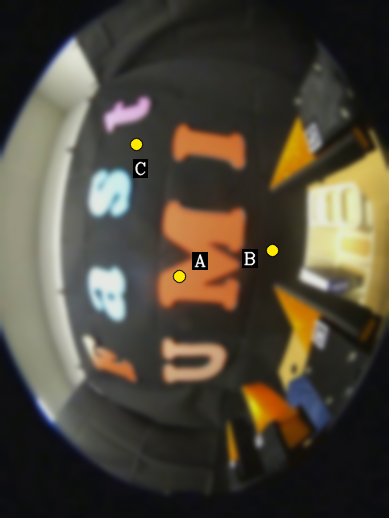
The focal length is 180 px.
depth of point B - 58.3 centimetres
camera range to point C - 48.5 centimetres
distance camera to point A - 55.8 centimetres
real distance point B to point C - 68.8 centimetres
